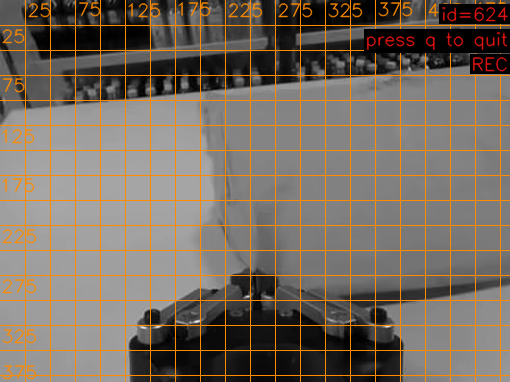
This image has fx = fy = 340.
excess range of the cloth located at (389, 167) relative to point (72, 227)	6 cm.
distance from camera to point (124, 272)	28 cm.
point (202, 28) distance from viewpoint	127 cm.
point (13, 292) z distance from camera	26 cm.
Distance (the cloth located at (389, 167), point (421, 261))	14 cm.
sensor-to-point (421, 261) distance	28 cm.
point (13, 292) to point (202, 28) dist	121 cm.
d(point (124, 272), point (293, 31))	118 cm.
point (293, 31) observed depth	124 cm.
